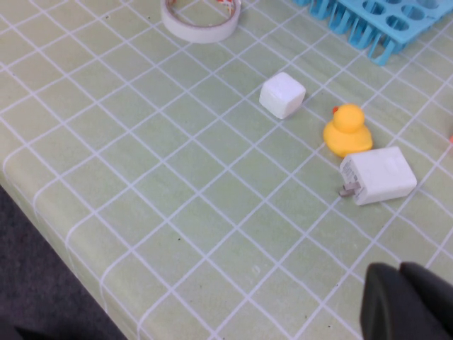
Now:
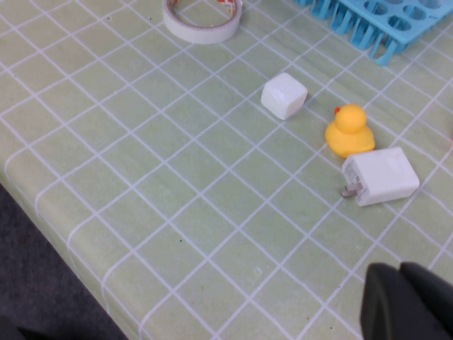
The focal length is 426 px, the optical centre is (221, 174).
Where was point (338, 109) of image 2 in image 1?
[336, 108]
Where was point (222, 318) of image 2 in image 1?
[220, 316]
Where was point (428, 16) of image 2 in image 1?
[426, 16]
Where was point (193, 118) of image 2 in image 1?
[192, 117]
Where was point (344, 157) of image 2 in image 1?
[342, 156]
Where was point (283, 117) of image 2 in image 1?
[281, 117]
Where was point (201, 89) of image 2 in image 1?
[199, 88]
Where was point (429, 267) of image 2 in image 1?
[427, 265]
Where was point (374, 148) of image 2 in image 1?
[371, 147]
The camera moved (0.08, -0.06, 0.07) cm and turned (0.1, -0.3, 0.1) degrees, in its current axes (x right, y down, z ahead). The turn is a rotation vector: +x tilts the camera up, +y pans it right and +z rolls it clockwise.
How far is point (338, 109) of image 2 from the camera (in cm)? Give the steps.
Match in image 1: (336, 108)
Lens distortion: small
Without the rotation = (336, 108) rotated by (-0.1, 0.3, -0.1) degrees = (338, 108)
Shift in y = 108 - 109 = -1 px, too small to triangulate
Depth by eye ~ 45.7 cm
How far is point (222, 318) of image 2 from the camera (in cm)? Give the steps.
Match in image 1: (220, 316)
Lens distortion: small
Without the rotation = (220, 316) rotated by (-0.1, 0.3, -0.1) degrees = (222, 317)
Shift in y = 317 - 318 = -1 px, too small to triangulate
Depth by eye ~ 34.9 cm
